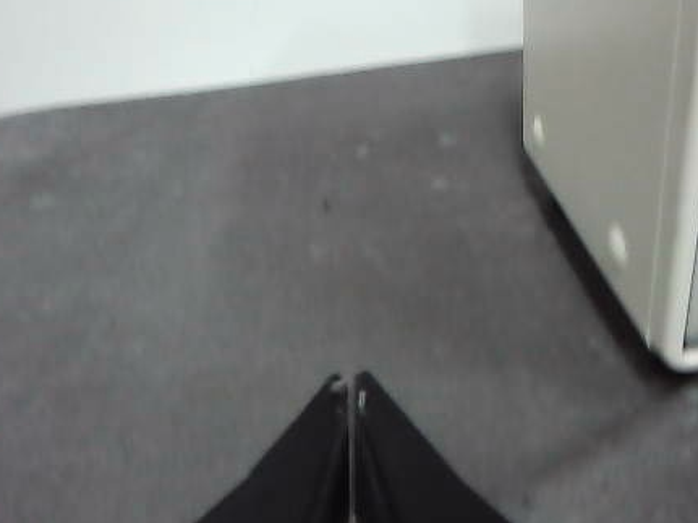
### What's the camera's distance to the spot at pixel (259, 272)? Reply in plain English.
Relative to the camera, the spot at pixel (259, 272) sits at a depth of 419 mm.

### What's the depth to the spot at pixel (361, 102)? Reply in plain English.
In this image, the depth of the spot at pixel (361, 102) is roughly 631 mm.

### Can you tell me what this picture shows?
A dark grey, speckled surface stretches back to a white area, with part of a pale boxy object on the right and the dark gripper tips at the bottom.

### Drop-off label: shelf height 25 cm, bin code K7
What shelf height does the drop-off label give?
The label gives a shelf height of 25 cm.

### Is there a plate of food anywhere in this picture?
No, there is no plate of food in view.

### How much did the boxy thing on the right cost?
I can't tell its price from a photo.

